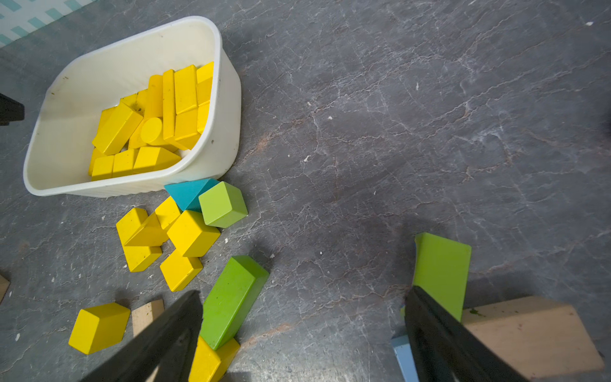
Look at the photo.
> How much lateral travel brings the tool tip in line with the blue block located at <185, 191>? Answer in centimeters.
11.5 cm left.
> Can you tell me how I should move the hand, sideways, vertically and forward or back, to get to the white plastic tub located at <107, 74>? Answer in centimeters.
25.4 cm left / 8.3 cm up / 24.3 cm forward.
> What's the distance between the gripper's fingertips and the green block located at <230, 300>? Answer in centimeters.
About 10.5 cm.
> fingertips to the blue block located at <185, 191>, forward component along the tool axis only? Answer in centimeters.
About 12.3 cm.
